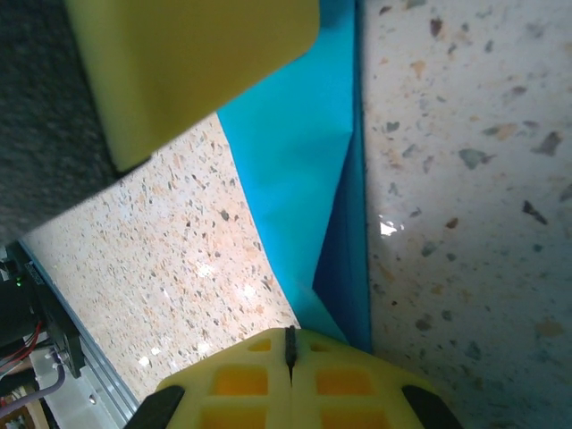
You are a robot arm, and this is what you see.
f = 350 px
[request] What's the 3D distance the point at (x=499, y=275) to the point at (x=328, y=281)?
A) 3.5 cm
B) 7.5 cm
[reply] A) 3.5 cm
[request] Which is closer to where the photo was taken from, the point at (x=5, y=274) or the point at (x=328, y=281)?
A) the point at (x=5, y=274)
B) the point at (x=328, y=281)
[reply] B) the point at (x=328, y=281)
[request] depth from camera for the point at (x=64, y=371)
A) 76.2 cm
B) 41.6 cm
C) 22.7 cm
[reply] B) 41.6 cm
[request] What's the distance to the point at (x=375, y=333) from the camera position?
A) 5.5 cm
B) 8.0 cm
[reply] B) 8.0 cm
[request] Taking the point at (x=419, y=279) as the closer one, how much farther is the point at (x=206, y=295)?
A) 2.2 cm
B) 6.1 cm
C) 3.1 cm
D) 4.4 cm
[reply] B) 6.1 cm
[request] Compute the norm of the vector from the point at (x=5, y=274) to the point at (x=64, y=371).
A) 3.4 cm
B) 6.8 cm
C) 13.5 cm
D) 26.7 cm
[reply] C) 13.5 cm
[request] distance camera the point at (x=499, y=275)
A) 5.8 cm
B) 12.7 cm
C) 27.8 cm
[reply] A) 5.8 cm
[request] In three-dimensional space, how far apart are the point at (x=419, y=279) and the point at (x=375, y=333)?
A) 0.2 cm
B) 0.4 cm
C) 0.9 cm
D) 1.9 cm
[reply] D) 1.9 cm
